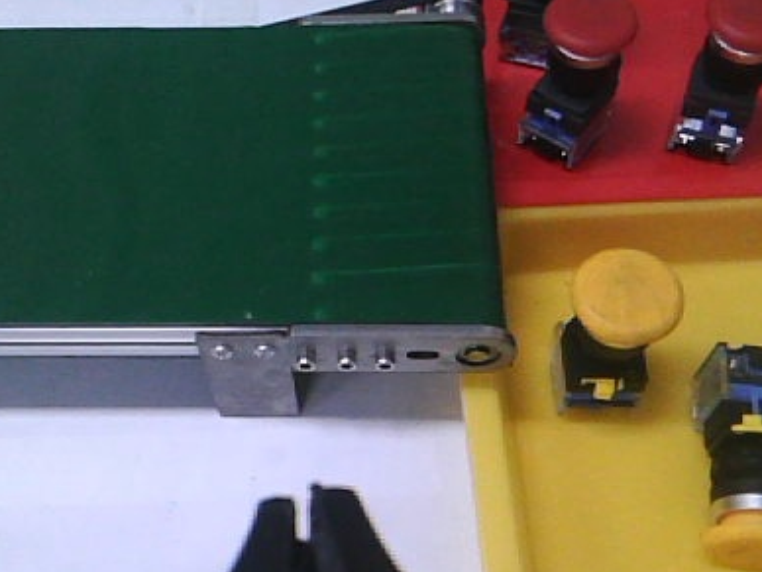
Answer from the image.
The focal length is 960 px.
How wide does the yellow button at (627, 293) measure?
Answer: I'd estimate 0.036 meters.
